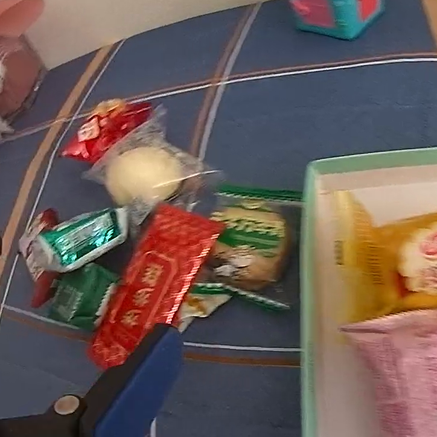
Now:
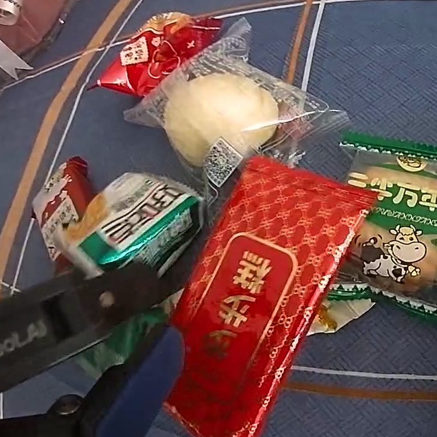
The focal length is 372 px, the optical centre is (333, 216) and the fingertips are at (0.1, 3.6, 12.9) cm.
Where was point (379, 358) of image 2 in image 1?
[237, 336]
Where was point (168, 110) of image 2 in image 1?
[108, 173]
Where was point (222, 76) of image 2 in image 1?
[141, 150]
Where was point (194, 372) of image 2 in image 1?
[118, 337]
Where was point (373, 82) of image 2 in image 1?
[246, 145]
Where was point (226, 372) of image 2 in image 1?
[134, 335]
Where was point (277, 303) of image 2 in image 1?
[163, 292]
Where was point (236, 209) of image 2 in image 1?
[147, 237]
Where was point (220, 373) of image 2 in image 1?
[131, 336]
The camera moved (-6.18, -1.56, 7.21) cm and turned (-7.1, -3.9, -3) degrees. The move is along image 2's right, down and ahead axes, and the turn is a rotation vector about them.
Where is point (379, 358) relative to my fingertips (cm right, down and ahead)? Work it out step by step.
Same point in image 1: (237, 336)
Lens distortion: too large to triangulate
Depth by eye ~ 13.7 cm
Right of the camera ~ 1.8 cm
Down from the camera ~ 5.5 cm
From the fingertips = (right, down, depth) - fingertips = (1.8, 5.5, 13.7) - (0.1, 3.6, 12.9) = (1.7, 1.9, 0.8) cm
If I closed now, would that point be between the fingertips? no
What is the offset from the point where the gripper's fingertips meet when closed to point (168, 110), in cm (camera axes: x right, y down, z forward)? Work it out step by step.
Same point in image 1: (108, 173)
Lens distortion: too large to triangulate
Depth by eye ~ 15.5 cm
Right of the camera ~ -7.6 cm
Down from the camera ~ -4.9 cm
From the fingertips = (right, down, depth) - fingertips = (-7.6, -4.9, 15.5) - (0.1, 3.6, 12.9) = (-7.7, -8.5, 2.6) cm
If I closed now, would that point be between the fingertips? no
